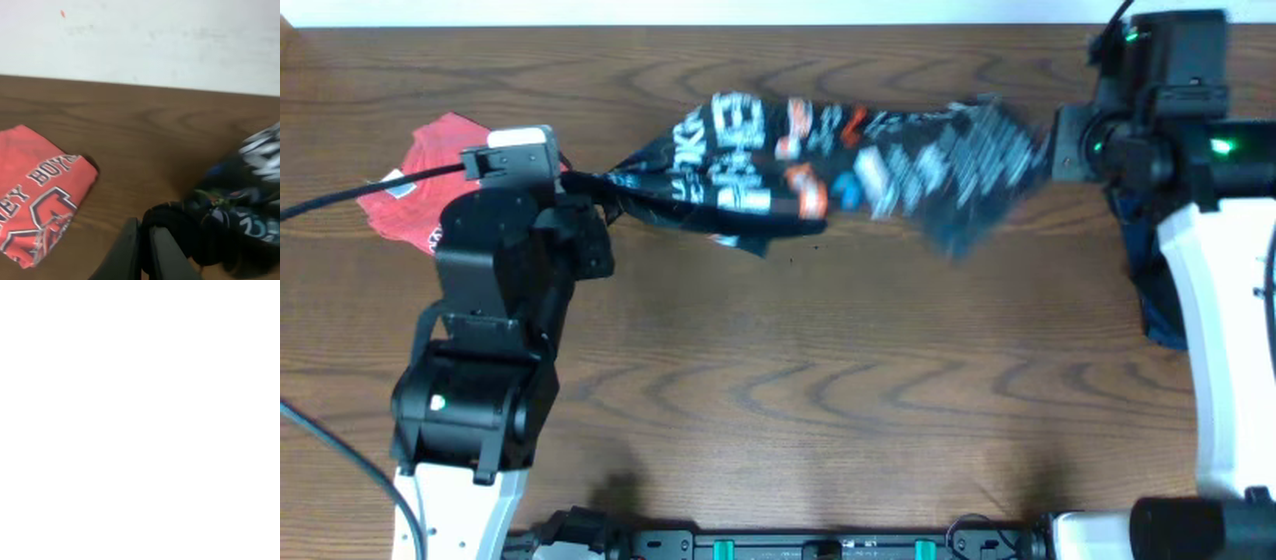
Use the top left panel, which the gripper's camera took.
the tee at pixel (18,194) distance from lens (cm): 41.2
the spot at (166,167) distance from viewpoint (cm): 48.4
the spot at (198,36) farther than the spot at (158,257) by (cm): 43.8
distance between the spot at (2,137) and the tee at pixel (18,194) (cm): 14.6
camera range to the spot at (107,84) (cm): 62.7
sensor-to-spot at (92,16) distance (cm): 50.1
